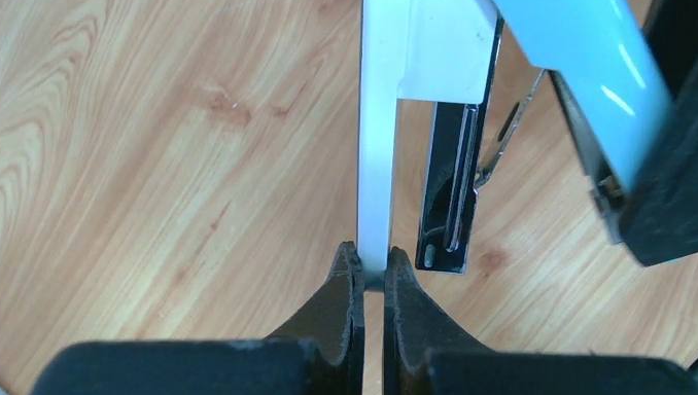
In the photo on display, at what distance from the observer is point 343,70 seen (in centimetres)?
24.2

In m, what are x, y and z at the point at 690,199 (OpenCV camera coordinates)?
(0.070, 0.000, 0.085)

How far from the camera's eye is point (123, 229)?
27.5 cm

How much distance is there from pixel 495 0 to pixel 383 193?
0.159ft

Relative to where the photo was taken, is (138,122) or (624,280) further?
(138,122)

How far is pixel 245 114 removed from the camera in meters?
0.254

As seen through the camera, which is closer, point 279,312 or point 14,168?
point 279,312

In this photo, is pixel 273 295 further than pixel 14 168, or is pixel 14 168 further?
pixel 14 168

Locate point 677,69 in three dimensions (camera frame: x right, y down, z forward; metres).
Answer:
(0.080, -0.031, 0.103)

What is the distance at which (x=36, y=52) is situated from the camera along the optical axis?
0.276 metres

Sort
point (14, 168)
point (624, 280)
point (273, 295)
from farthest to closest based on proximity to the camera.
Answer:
point (14, 168) > point (273, 295) > point (624, 280)

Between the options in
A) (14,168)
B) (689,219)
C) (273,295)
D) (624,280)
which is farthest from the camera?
(14,168)

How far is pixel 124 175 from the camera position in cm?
27.2

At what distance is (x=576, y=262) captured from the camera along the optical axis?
22.6 centimetres

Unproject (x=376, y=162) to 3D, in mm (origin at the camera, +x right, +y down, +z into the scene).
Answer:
(6, -8, 103)

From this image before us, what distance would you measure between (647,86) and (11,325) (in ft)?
1.187

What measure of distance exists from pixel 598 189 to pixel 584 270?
142mm

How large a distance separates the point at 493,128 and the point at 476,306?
0.096 m

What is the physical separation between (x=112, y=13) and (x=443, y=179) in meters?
0.242

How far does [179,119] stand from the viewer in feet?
0.860

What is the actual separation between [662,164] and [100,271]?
0.295 meters

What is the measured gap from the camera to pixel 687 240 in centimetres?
9.1

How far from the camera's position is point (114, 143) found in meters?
0.271
